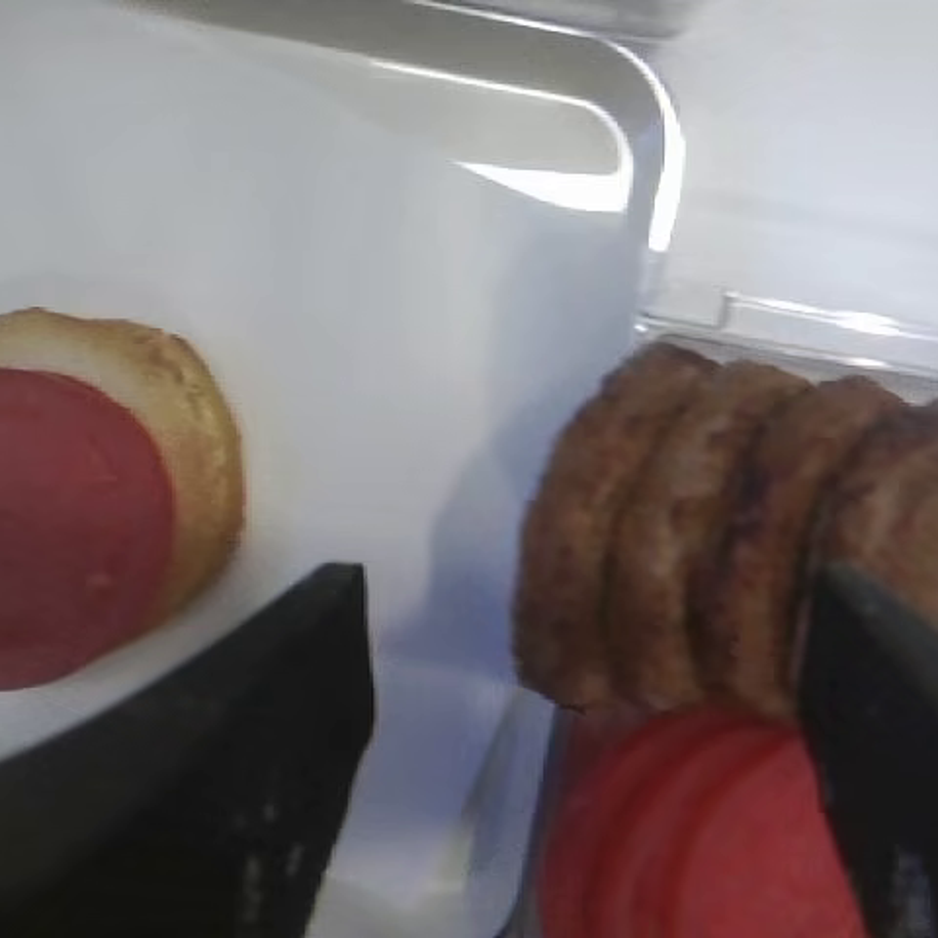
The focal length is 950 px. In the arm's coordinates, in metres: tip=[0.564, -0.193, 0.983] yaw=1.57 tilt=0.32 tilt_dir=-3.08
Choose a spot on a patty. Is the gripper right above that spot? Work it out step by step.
Patty: at (610, 438)
Spot straight below the gripper: (594, 541)
Gap right in the image ≈ 0.003 m
Gap up in the image ≈ 0.021 m
Image right, in the arm's axes = (cos(yaw), sin(yaw)) = (cos(1.57), sin(1.57)) = (0.001, 1.000)
Image up, in the arm's axes = (-sin(yaw), cos(yaw)) = (-1.000, 0.001)
Move = gap right * image right + gap up * image up = 0.003 * (0.001, 1.000) + 0.021 * (-1.000, 0.001) = (-0.021, 0.003) m
Target = tip + move = (0.564, -0.193) + (-0.021, 0.003) = (0.543, -0.190) m
Length of the move = sqrt((-0.021)^2 + 0.003^2) = 0.021 m
Lined up (within 0.02 m)? 0.021 >= 0.02, so no
